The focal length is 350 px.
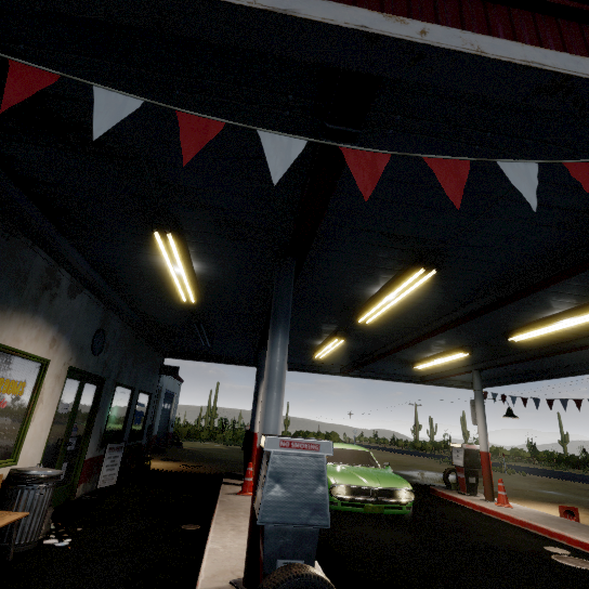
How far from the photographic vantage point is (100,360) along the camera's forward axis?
7743mm

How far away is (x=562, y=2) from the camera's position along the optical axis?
7.66 feet

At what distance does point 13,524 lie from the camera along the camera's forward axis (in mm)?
4361

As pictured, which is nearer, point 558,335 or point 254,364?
point 558,335

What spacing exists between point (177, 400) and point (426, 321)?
779 inches

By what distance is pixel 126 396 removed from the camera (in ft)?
32.9

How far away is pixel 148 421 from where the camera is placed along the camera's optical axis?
503 inches

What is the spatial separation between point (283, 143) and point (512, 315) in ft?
22.7

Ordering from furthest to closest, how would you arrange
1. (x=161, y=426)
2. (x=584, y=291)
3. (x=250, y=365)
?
(x=161, y=426) → (x=250, y=365) → (x=584, y=291)

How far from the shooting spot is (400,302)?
22.8 ft

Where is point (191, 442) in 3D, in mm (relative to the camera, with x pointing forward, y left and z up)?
(38416, 11540, -16453)

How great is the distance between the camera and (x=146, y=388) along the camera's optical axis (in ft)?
39.1

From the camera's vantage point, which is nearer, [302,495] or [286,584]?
[286,584]

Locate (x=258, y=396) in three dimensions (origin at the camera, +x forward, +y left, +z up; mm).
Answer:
(10242, 1080, -3027)

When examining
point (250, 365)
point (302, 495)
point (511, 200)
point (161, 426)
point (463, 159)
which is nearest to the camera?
point (463, 159)

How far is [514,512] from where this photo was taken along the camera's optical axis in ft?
30.0

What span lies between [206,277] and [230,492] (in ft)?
18.2

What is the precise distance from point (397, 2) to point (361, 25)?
409 millimetres

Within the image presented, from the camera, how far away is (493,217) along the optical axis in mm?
4085

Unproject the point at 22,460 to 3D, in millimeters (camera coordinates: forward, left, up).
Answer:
(5312, 4230, -2579)

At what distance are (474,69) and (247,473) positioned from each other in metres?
8.90

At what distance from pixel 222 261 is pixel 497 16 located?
4478mm

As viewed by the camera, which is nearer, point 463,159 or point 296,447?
point 463,159
